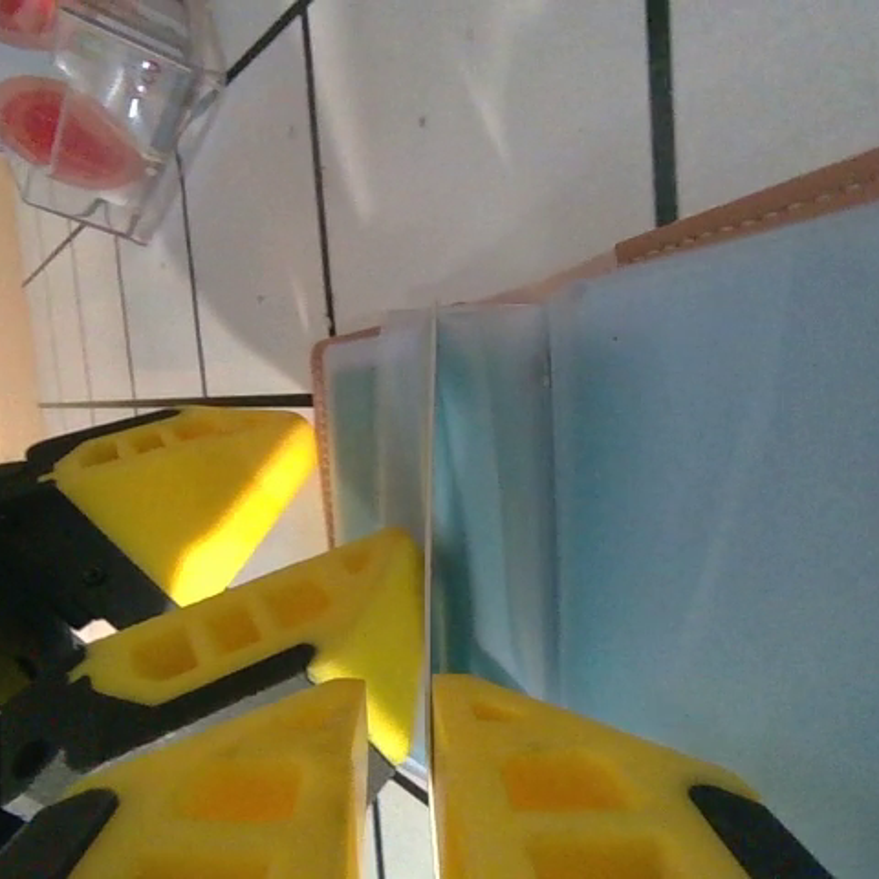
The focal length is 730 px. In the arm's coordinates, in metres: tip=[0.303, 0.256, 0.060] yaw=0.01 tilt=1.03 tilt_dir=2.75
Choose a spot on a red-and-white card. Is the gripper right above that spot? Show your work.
Red-and-white card: pixel (70, 110)
Where the gripper would land: (604, 643)
Gap right in the picture ≈ -0.200 m
Gap up in the picture ≈ 0.132 m
Picture right, in the arm's axes = (cos(yaw), sin(yaw)) = (cos(0.01), sin(0.01)) = (1.000, 0.010)
Picture up, in the arm's axes = (-sin(yaw), cos(yaw)) = (-0.010, 1.000)
Move = gap right × picture right + gap up × picture up = -0.200 × (1.000, 0.010) + 0.132 × (-0.010, 1.000) = (-0.201, 0.130) m
Target = tip + move = (0.303, 0.256) + (-0.201, 0.130) = (0.102, 0.386) m
Length of the move = √((-0.201)² + 0.130²) = 0.239 m
Lined up (within 0.02 m)? 0.239 ≥ 0.02, so no
